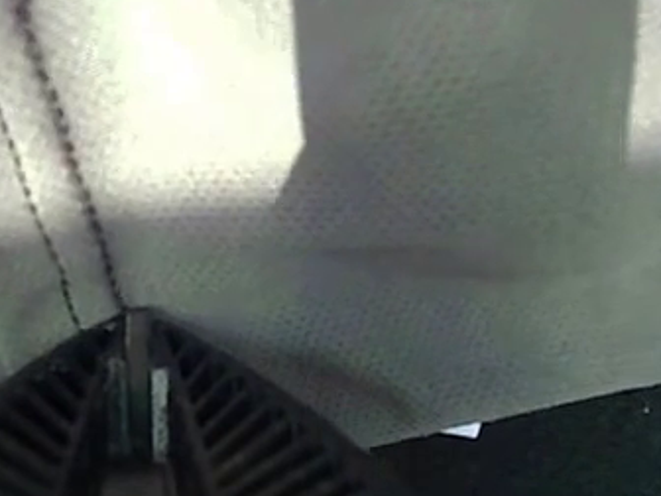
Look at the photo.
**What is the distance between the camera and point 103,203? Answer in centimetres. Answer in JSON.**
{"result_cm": 11.2}

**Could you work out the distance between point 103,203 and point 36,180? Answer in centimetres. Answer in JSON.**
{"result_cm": 0.9}

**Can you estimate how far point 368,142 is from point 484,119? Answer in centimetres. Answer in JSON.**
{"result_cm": 1.6}

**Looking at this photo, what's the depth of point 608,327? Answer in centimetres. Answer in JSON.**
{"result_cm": 15.1}

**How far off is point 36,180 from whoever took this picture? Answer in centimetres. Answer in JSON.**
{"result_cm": 10.8}

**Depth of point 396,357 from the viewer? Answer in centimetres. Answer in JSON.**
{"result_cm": 13.9}

